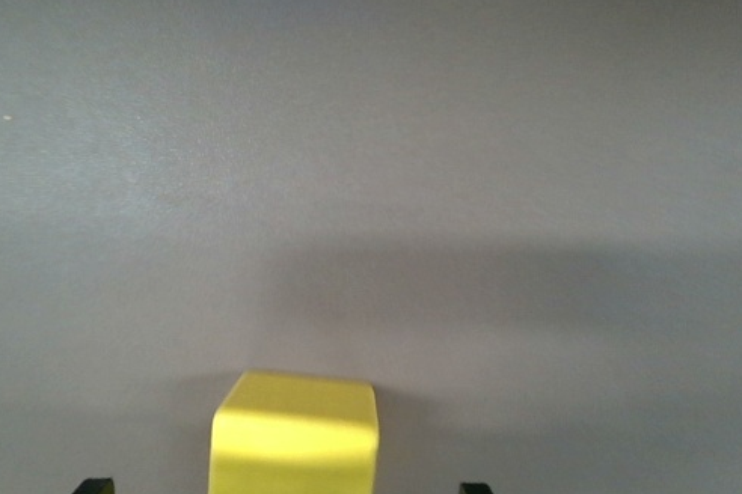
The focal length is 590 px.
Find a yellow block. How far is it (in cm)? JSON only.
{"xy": [293, 476], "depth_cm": 16.9}
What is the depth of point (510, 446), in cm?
22.1
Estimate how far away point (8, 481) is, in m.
0.231
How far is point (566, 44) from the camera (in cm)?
20.4
